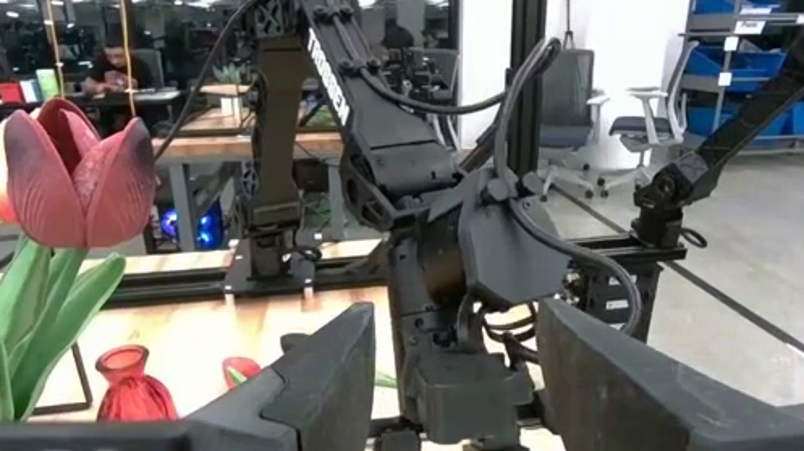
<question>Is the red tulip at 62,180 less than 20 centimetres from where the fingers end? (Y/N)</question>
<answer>Y</answer>
